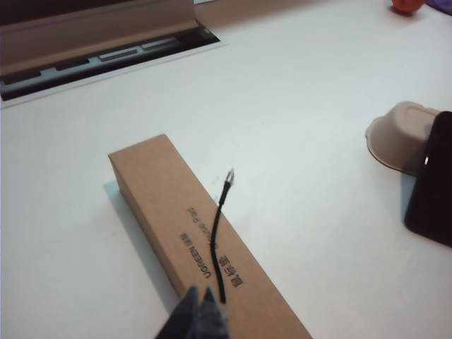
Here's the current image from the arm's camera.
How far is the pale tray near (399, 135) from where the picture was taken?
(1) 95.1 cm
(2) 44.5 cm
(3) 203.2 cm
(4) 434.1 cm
2
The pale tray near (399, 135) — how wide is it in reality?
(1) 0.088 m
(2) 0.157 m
1
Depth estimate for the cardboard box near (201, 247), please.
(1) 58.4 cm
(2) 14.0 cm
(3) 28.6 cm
3
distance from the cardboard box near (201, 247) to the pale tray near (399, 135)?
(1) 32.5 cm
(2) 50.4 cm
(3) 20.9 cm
1
